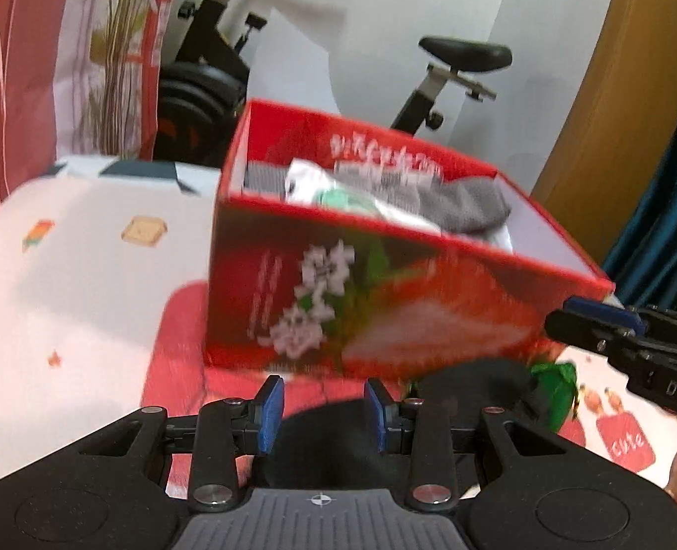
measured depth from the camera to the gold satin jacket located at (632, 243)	not found
